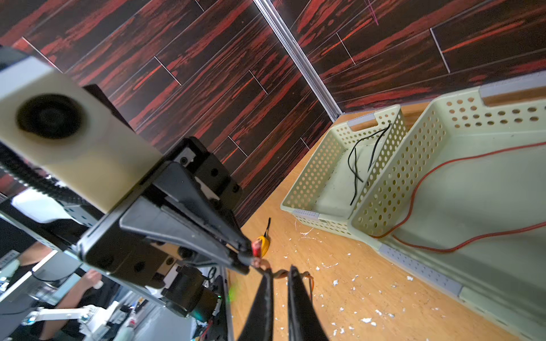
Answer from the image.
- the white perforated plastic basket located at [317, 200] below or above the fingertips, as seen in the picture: Above.
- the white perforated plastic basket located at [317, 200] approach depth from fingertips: 14.3 in.
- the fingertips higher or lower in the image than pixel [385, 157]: Lower.
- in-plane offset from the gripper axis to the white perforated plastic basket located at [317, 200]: Right: 4.4 in, down: 8.7 in.
